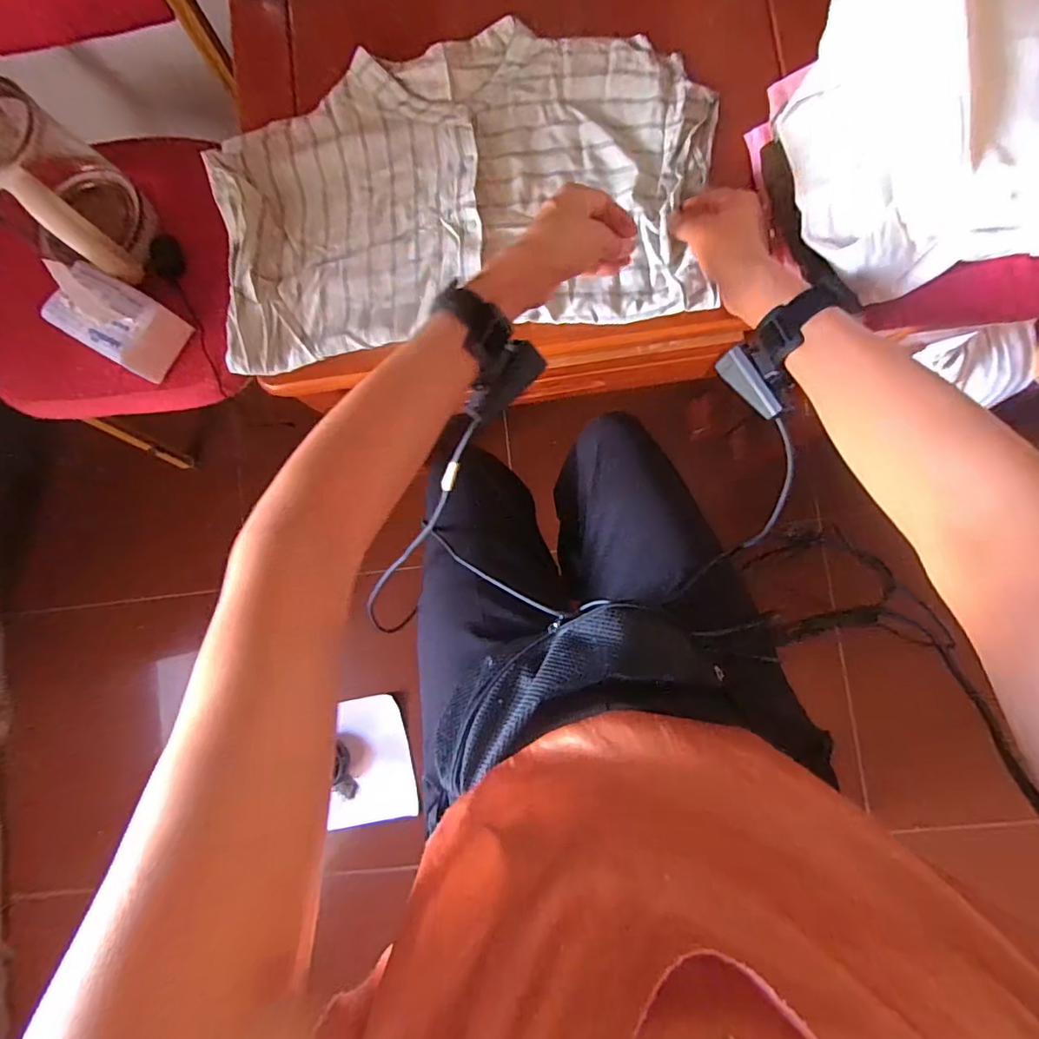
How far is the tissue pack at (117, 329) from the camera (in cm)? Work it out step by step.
Endpoints: (42, 261), (185, 347)
True size: about 21.3 cm
Size in pixels = sqrt((185 - 42)^2 + (347 - 261)^2) = 167 px
Focal length: about 540 px
Depth = focal length * true size / size in pixels = 540 * 21.3 / 167 = 68.9 cm
